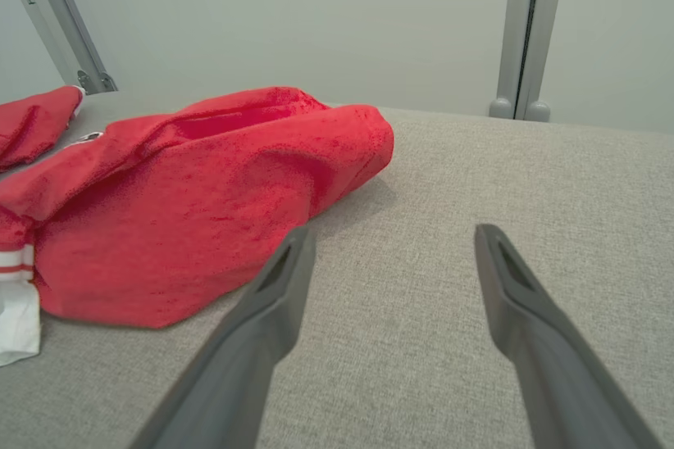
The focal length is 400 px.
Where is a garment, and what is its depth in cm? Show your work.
Location: (140, 224)
Endpoints: (85, 140), (139, 325)
Apparent size = √((139 − 85)² + (325 − 140)²) = 193 px
Real size ≈ 10.2 cm
Depth = focal length × real size / apparent size = 400 × 10.2 / 193 = 21.1 cm
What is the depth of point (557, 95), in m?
0.702
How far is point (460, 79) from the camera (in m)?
0.744
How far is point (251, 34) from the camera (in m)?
0.820
